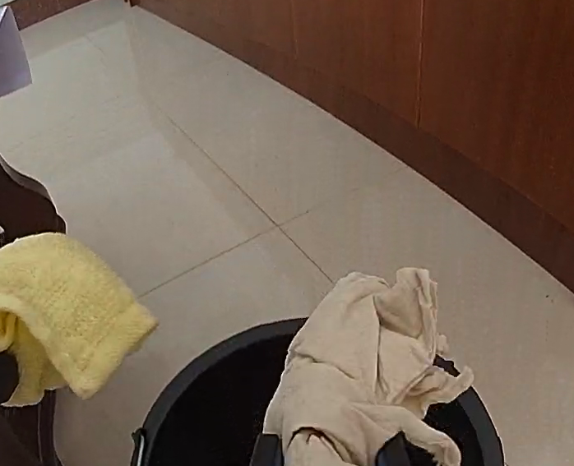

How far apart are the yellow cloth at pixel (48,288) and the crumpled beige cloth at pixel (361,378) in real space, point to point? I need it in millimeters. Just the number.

101

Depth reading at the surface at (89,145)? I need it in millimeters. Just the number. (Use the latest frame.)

1156

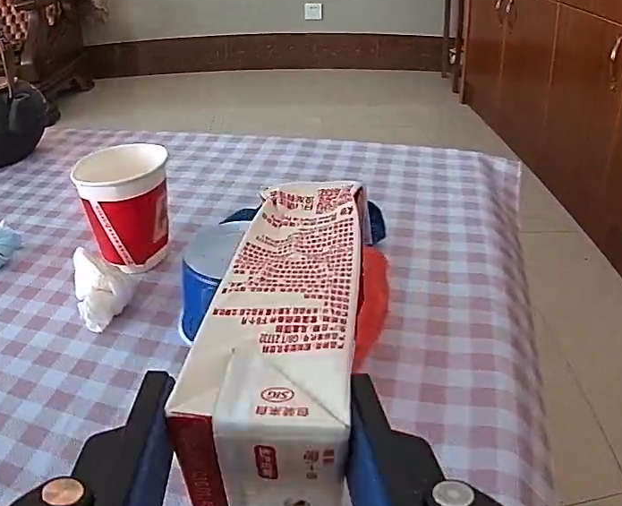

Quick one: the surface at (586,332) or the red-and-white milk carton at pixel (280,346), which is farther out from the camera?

surface at (586,332)

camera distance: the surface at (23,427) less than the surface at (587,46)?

yes

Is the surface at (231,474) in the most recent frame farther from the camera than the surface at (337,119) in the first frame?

no

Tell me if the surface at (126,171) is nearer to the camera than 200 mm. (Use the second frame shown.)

no

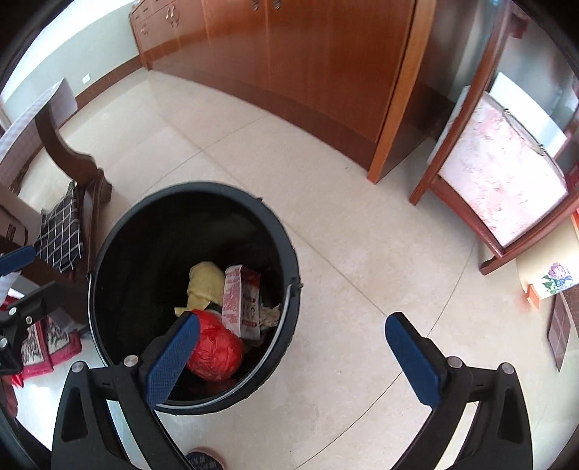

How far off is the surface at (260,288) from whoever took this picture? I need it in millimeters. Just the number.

367

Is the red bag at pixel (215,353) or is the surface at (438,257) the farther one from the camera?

surface at (438,257)

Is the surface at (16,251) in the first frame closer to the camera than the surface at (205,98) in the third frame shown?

yes

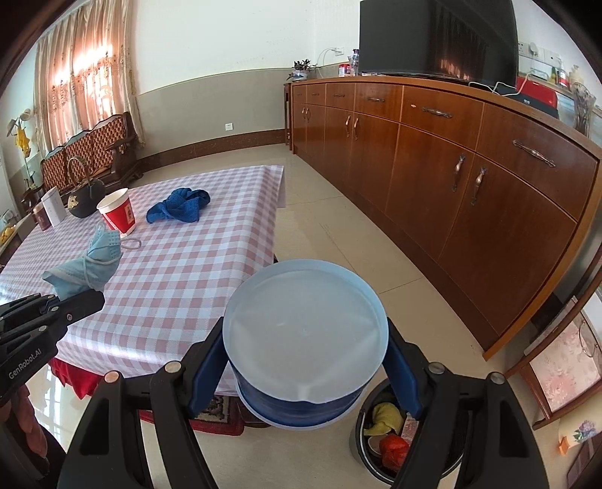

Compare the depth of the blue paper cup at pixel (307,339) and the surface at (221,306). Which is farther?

surface at (221,306)

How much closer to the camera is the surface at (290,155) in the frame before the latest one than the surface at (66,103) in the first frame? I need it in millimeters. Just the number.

803

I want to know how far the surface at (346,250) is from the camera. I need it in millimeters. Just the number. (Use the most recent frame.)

1035

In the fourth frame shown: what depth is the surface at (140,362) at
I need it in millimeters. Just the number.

190

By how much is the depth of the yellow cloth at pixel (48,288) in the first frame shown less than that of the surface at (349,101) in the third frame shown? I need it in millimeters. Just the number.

273

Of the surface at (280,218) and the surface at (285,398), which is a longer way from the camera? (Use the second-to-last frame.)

surface at (280,218)

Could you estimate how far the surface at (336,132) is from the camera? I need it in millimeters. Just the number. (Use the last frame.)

1296

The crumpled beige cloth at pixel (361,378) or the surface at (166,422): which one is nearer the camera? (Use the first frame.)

crumpled beige cloth at pixel (361,378)

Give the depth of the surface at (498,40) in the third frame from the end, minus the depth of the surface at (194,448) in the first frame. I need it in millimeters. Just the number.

1451

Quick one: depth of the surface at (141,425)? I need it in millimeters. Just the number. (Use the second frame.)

93

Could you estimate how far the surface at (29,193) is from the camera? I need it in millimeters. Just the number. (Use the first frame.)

695

